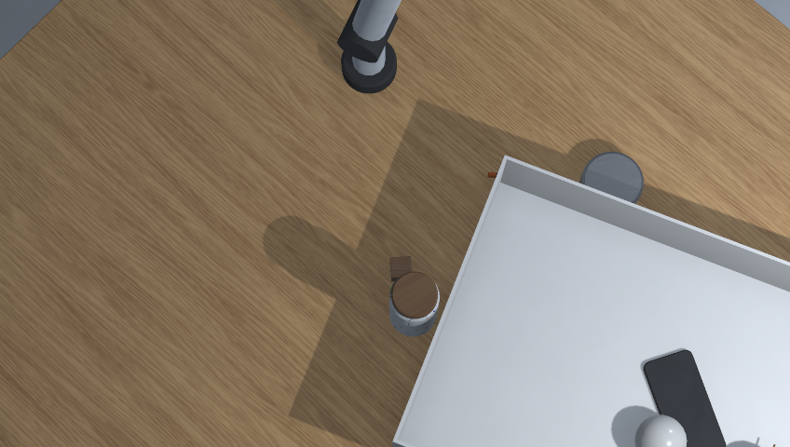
Q1. Depth of the point at (409, 41) from the viewer? In m, please.
A1. 2.07

Q2. Could you estimate how far the block at (400, 266) is from the camera? In m, please.
A2. 1.96

Q3. How far off is the point at (706, 168) from whoever took this picture? In m, please.
A3. 2.03

Q4. How far off is the jar at (414, 304) from whoever took this picture? In m, please.
A4. 1.83

Q5. Taking depth into account, what's the distance between the point at (586, 446) and the point at (706, 168)? In m, please.
A5. 0.42

Q6. Work out how far the can at (614, 176) is from the camera's viewpoint. In m, please.
A6. 1.99

